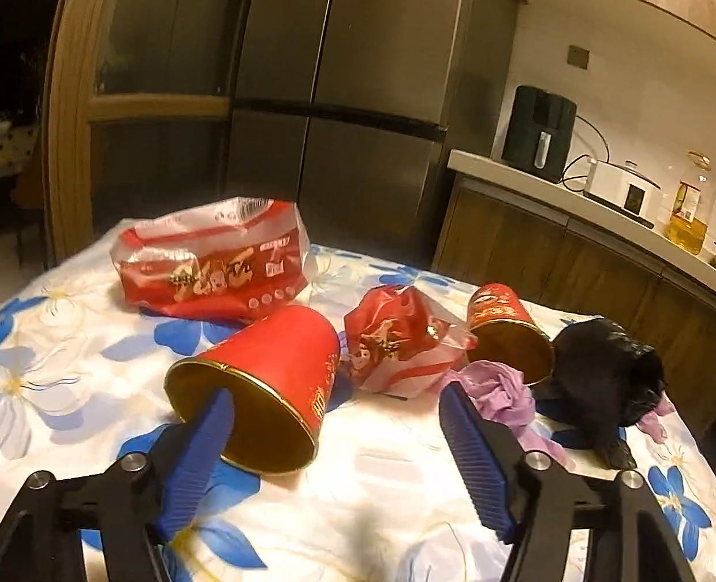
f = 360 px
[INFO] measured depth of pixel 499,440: 3.2 inches
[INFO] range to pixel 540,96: 36.6 inches
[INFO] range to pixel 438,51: 26.1 inches
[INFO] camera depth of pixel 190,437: 3.1 inches
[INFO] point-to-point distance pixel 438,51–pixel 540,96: 19.6 inches
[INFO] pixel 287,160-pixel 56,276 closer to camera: pixel 56,276
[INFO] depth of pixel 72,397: 5.9 inches
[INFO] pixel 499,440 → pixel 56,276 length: 14.8 inches
